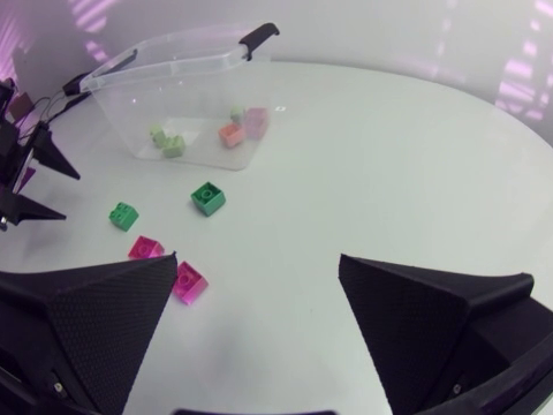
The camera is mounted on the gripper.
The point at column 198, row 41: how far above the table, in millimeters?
155
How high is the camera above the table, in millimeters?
253
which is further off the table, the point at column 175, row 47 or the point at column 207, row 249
point at column 175, row 47
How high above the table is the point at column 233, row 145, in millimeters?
46
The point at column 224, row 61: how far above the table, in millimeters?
173
